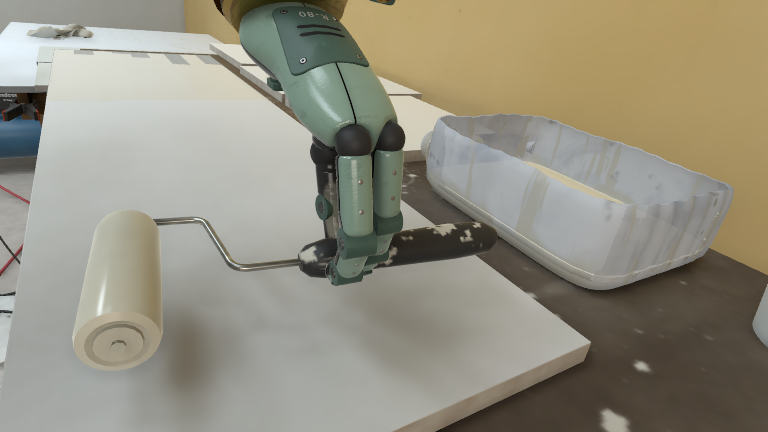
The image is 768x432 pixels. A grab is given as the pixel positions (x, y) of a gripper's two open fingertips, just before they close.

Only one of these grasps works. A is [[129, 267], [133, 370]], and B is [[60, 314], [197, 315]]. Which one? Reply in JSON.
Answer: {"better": "B", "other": "too_narrow"}

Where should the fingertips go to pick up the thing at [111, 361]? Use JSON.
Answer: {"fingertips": [[64, 319], [191, 301]]}

